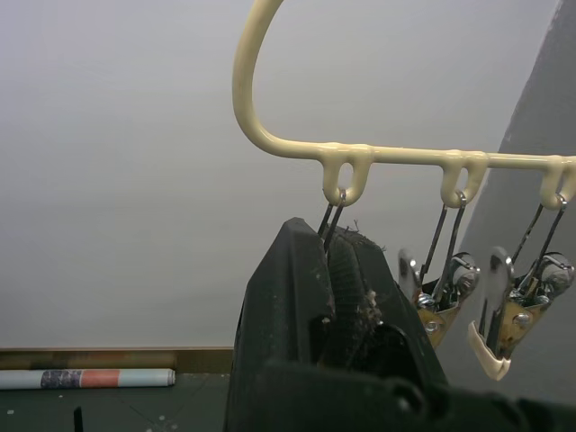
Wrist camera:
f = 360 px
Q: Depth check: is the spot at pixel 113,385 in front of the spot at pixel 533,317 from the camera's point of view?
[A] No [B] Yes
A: A
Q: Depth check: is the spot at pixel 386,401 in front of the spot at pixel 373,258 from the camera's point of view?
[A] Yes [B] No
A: A
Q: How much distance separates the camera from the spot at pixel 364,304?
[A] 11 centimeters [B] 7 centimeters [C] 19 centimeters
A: B
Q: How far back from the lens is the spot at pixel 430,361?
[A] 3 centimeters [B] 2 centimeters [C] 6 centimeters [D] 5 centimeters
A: C
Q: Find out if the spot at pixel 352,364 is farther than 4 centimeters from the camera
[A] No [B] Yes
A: B
